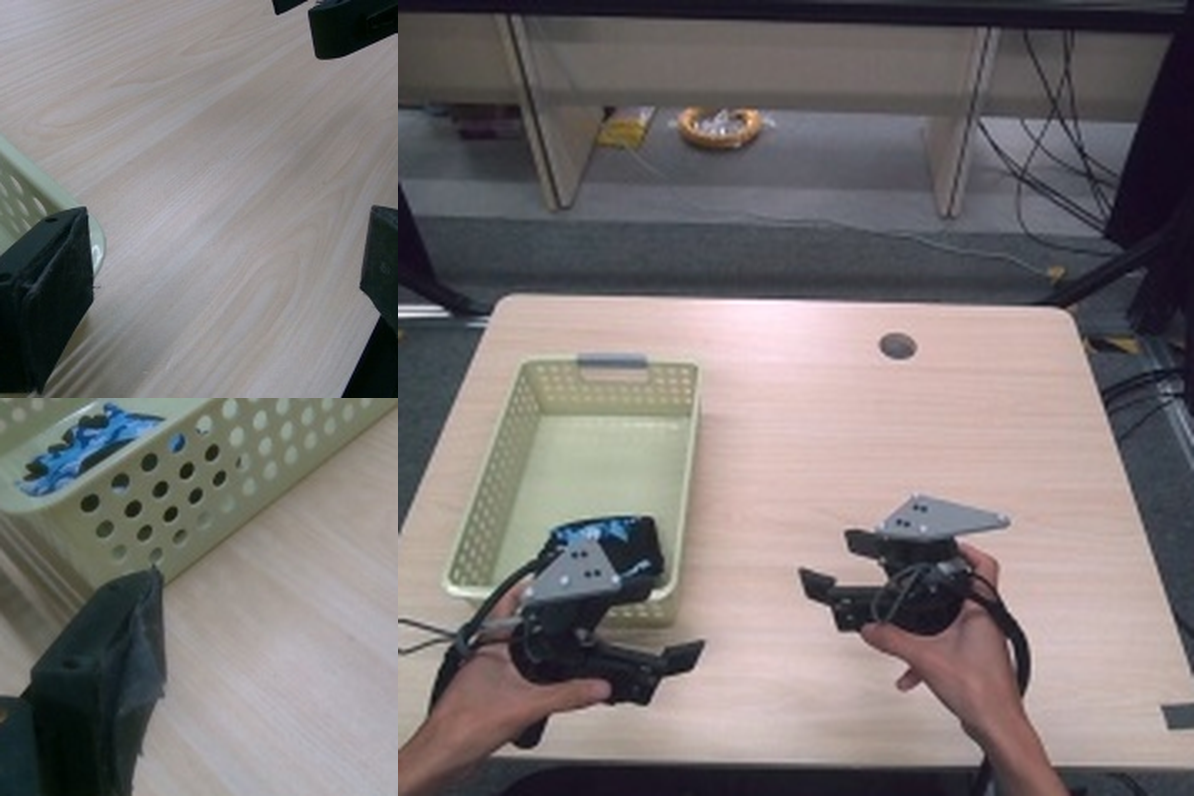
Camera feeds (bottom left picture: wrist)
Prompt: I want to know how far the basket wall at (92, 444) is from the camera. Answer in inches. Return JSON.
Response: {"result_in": 13.2}

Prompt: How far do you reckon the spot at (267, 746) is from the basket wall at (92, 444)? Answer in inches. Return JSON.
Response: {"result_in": 8.4}

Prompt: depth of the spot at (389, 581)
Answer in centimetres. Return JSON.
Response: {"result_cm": 24.3}

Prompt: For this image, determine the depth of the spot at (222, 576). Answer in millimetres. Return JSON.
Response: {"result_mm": 273}

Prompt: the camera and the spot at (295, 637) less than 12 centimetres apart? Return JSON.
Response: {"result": false}

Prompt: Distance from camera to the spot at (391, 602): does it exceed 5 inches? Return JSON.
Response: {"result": true}

